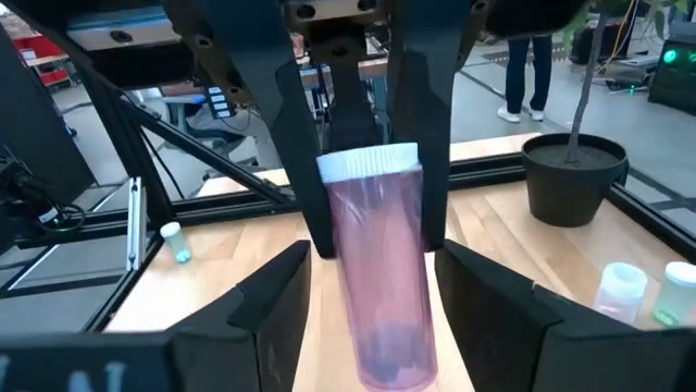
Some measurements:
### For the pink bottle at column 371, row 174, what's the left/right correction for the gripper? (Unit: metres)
0.005 to the left

